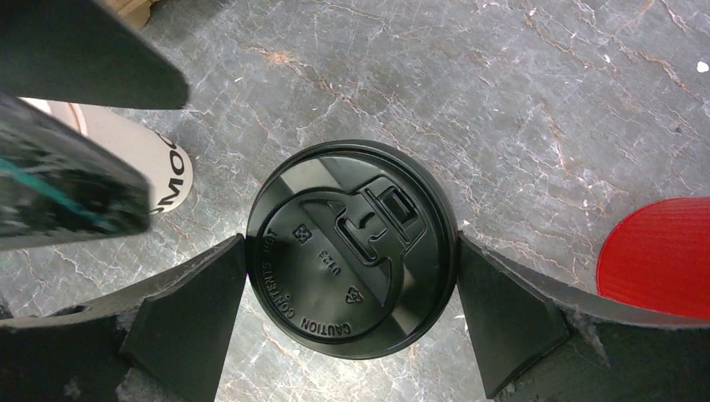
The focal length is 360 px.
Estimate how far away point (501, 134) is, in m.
0.25
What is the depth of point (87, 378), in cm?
6.1
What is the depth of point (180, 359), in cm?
9.2
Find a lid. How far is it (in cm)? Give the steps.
Pixel: (351, 230)
Endpoints: (351, 141), (351, 358)
Size in the image = 358 - 141 = 217 px
True size: about 8.4 cm
Distance from the camera = focal length * true size / size in the image = 360 * 8.4 / 217 = 13.9 cm
